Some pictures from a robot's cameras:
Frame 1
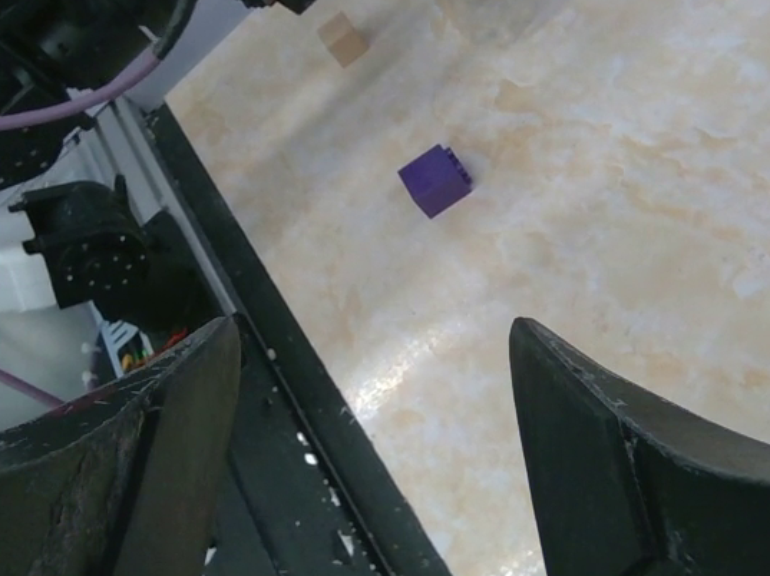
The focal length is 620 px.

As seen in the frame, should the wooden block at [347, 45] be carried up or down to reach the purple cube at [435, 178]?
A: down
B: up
A: down
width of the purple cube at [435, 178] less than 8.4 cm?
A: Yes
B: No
A: Yes
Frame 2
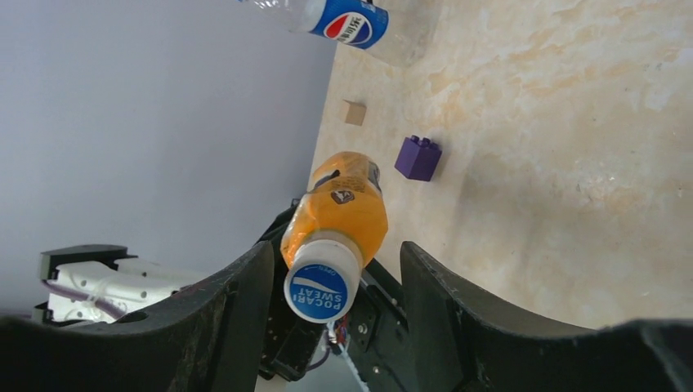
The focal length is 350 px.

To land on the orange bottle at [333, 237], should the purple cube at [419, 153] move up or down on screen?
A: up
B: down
B: down
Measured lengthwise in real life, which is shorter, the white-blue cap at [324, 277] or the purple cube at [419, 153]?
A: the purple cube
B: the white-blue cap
B: the white-blue cap
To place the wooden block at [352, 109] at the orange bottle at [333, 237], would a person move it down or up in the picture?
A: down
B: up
A: down
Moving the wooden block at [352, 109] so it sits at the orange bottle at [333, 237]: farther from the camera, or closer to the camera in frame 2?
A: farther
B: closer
B: closer
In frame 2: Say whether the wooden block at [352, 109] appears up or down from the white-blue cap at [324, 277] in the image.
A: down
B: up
B: up
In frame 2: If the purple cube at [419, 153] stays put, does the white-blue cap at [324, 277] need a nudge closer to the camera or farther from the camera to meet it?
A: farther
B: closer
A: farther
